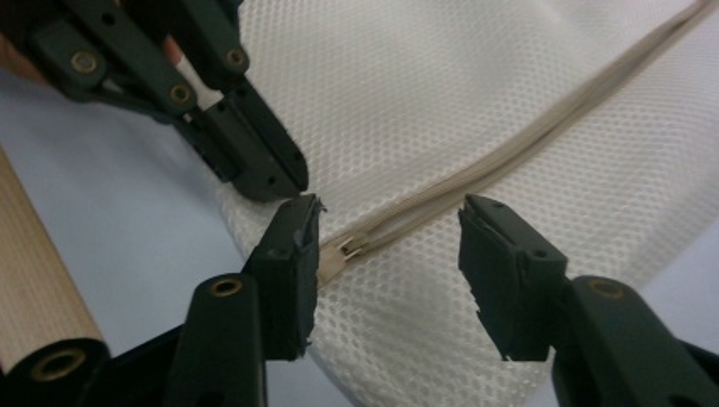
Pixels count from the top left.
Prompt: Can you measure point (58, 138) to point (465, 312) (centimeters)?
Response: 16.4

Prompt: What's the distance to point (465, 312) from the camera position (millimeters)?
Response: 120

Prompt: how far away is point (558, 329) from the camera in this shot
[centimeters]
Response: 7.0

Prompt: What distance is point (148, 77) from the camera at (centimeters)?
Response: 9.6

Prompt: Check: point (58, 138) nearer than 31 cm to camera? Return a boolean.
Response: true

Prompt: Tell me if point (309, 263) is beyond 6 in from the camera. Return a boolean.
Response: false

